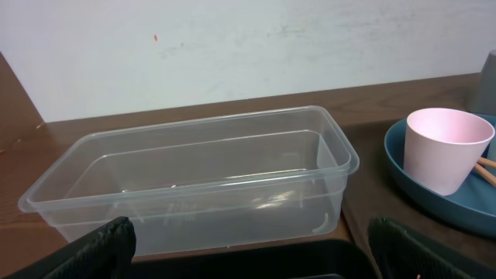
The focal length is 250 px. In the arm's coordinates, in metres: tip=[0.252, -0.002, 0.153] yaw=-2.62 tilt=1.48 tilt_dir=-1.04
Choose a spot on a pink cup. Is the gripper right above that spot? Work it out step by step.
Pink cup: pixel (450, 135)
Where the gripper would land: below the picture
Gap right in the picture ~ 0.221 m
Gap up in the picture ~ 0.182 m
Picture right, in the arm's axes = (cos(yaw), sin(yaw)) = (cos(-2.62), sin(-2.62)) = (-0.867, -0.498)
Picture up, in the arm's axes = (-sin(yaw), cos(yaw)) = (0.498, -0.867)
Move = gap right * picture right + gap up * picture up = 0.221 * (-0.867, -0.498) + 0.182 * (0.498, -0.867) = (-0.101, -0.268) m
Target = tip + move = (0.252, -0.002) + (-0.101, -0.268) = (0.151, -0.270) m
Length of the move = sqrt((-0.101)**2 + (-0.268)**2) = 0.286 m
Lined up (within 0.02 m)? 0.286 >= 0.02, so no
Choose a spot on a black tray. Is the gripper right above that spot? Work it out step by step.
Black tray: pixel (326, 259)
Where the gripper would land: below the picture
Gap right in the picture ~ 0.059 m
Gap up in the picture ~ 0.076 m
Picture right, in the arm's axes = (cos(yaw), sin(yaw)) = (cos(-2.62), sin(-2.62)) = (-0.867, -0.498)
Picture up, in the arm's axes = (-sin(yaw), cos(yaw)) = (0.498, -0.867)
Move = gap right * picture right + gap up * picture up = 0.059 * (-0.867, -0.498) + 0.076 * (0.498, -0.867) = (-0.013, -0.095) m
Target = tip + move = (0.252, -0.002) + (-0.013, -0.095) = (0.239, -0.097) m
Length of the move = sqrt((-0.013)**2 + (-0.095)**2) = 0.096 m
Lined up (within 0.02 m)? 0.096 >= 0.02, so no
